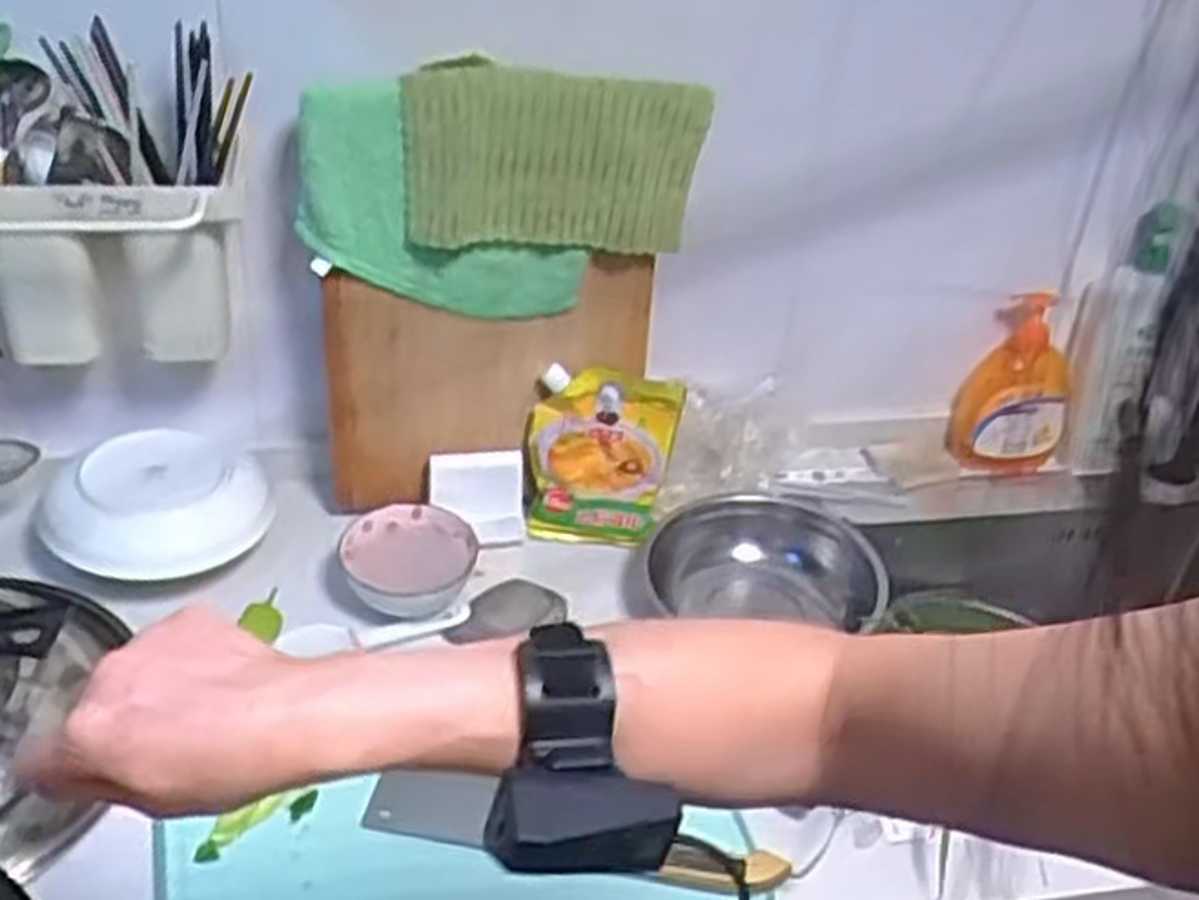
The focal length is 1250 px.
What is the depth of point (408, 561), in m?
0.997
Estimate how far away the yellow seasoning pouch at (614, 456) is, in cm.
107.2
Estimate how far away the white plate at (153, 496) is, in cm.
101.1
